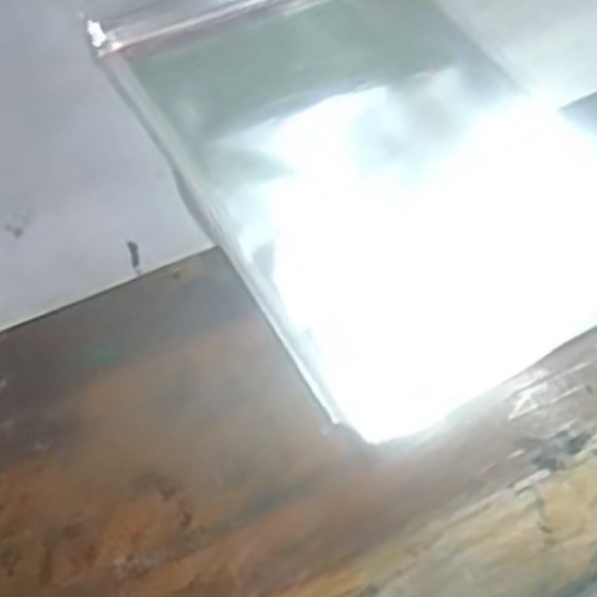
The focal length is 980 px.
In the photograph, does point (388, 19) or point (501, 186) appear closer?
point (501, 186)

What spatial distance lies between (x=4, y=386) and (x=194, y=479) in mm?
129

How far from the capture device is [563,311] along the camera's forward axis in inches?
23.16

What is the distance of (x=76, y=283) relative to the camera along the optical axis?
0.617 m

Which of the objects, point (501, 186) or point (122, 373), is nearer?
point (122, 373)

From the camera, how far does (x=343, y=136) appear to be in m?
0.672

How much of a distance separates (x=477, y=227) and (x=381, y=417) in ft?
0.498

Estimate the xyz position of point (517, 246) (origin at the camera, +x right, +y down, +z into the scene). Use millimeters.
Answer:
(139, -33, 618)

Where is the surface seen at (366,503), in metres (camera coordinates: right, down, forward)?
(0.036, 0.107, 0.521)

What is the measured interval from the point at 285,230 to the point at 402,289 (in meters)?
0.084

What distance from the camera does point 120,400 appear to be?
57.3 cm

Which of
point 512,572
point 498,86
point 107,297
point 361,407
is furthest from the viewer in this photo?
point 498,86

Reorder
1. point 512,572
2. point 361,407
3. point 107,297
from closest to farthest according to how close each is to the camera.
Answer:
point 512,572 → point 361,407 → point 107,297

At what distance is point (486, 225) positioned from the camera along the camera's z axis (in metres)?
0.627

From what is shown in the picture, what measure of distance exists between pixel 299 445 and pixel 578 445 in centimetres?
15.4

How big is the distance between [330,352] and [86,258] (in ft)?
0.557

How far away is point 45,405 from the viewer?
0.570 meters

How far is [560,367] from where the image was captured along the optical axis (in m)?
0.565

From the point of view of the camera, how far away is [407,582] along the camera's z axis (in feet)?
1.623

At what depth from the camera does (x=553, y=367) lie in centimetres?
56.6

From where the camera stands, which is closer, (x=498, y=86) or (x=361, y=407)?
(x=361, y=407)

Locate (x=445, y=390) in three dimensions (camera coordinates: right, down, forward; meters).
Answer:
(0.083, 0.052, 0.559)

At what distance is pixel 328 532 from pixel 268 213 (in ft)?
0.706
